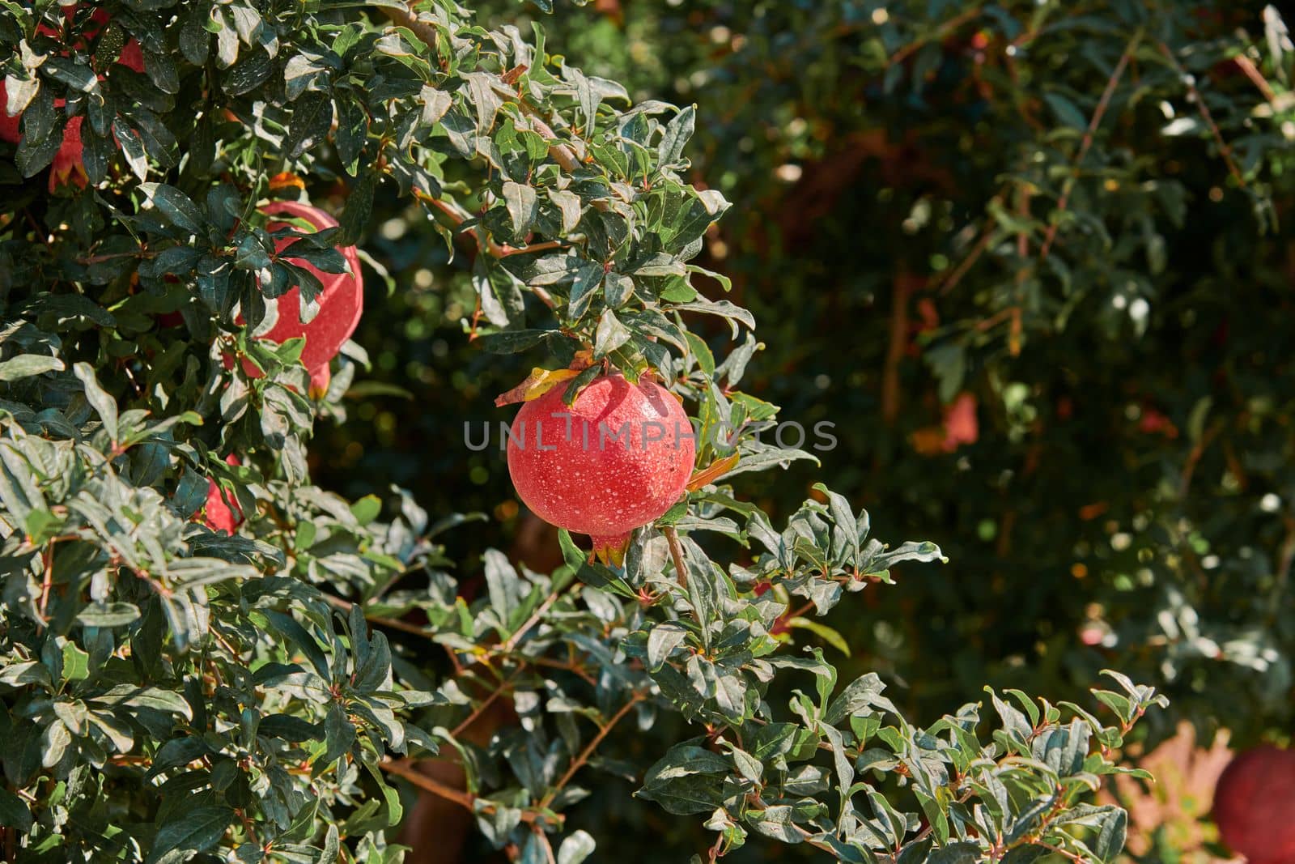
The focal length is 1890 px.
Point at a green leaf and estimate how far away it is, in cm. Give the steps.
Pixel: (99, 399)
Edges: (79, 363), (116, 440)
Apparent span = √((116 - 79)² + (440 - 363)²) = 85 px
Actual span ≈ 3.3 cm
Distance = focal length × actual span / apparent span = 1890 × 3.3 / 85 = 73.4 cm
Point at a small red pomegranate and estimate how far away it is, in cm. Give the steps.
Pixel: (601, 457)
Edges: (509, 473), (693, 442)
Apparent span = √((693 - 509)² + (473 - 442)²) = 187 px
Actual span ≈ 7.9 cm
Distance = focal length × actual span / apparent span = 1890 × 7.9 / 187 = 79.8 cm
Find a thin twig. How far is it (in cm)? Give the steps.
Pixel: (1088, 142)
Edges: (1039, 258), (1140, 27)
Apparent span = √((1140 - 1039)² + (258 - 27)²) = 252 px
Actual span ≈ 16.8 cm
Distance = focal length × actual span / apparent span = 1890 × 16.8 / 252 = 126.0 cm
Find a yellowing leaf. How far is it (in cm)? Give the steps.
Pixel: (535, 385)
Edges: (495, 403), (574, 369)
Apparent span = √((574 - 495)² + (403 - 369)²) = 86 px
Actual span ≈ 3.8 cm
Distance = focal length × actual span / apparent span = 1890 × 3.8 / 86 = 83.5 cm
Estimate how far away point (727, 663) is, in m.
0.823
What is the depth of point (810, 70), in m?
1.526
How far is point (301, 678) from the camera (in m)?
0.812
